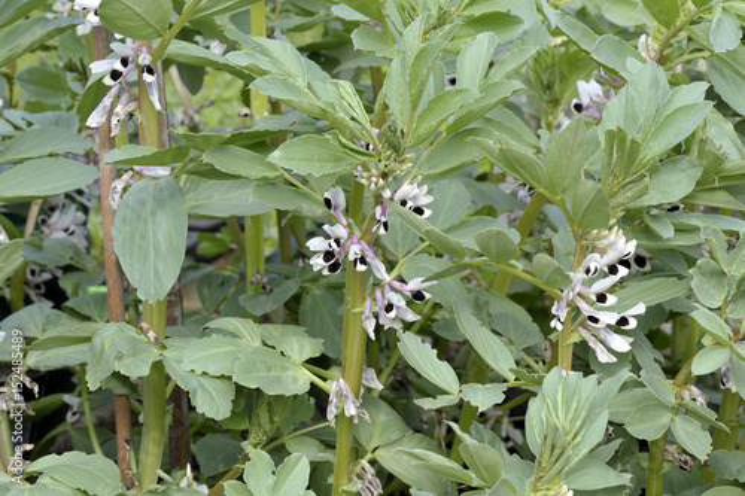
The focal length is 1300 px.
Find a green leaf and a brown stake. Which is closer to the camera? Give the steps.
Green leaf: pixel (151, 236), depth ≈ 85.7 cm
Brown stake: pixel (112, 268), depth ≈ 97.8 cm
Compare the depths: 85.7 < 97.8
Answer: green leaf
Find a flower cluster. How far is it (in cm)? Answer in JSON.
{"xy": [598, 295], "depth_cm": 79.1}
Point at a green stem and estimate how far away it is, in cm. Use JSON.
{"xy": [498, 288], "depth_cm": 99.0}
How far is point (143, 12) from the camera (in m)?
0.816
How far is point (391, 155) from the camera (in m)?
0.797
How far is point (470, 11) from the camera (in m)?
0.861
